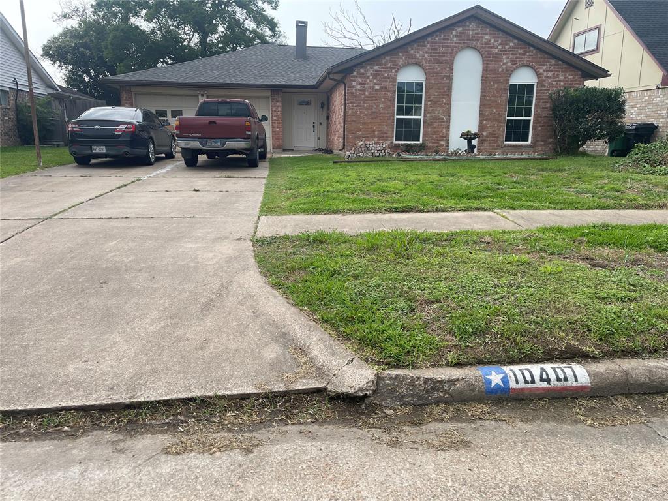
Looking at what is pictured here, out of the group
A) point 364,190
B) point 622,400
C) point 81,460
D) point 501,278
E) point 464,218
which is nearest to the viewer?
point 81,460

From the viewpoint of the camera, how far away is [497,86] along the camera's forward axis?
1666cm

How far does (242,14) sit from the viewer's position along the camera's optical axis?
39688 mm

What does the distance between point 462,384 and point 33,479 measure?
2.26 metres

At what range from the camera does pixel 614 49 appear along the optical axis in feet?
71.8

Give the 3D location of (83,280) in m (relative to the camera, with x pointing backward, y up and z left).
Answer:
(-4.48, -0.28, 2.34)

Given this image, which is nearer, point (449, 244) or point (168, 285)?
point (168, 285)

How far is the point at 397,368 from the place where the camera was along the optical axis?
2.93 m

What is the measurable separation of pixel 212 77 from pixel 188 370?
20311 millimetres

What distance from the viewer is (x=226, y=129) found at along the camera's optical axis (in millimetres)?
12695

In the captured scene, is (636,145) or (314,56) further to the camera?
(314,56)

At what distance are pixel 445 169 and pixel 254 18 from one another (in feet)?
112

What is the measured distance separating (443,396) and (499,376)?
37 centimetres

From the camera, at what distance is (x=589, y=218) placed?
668cm

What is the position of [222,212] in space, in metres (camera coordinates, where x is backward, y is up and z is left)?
(-7.45, 0.58, 1.72)

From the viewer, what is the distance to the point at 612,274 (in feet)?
14.1

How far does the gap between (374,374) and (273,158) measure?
15.2 meters

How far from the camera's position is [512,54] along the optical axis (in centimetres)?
1641

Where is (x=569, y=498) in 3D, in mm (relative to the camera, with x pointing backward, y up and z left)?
(-2098, -1082, -1028)

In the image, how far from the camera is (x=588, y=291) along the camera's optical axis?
388 cm

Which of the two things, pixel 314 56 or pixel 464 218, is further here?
pixel 314 56

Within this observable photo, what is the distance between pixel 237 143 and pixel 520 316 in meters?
10.7

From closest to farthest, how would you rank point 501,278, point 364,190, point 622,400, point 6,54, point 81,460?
point 81,460 → point 622,400 → point 501,278 → point 364,190 → point 6,54
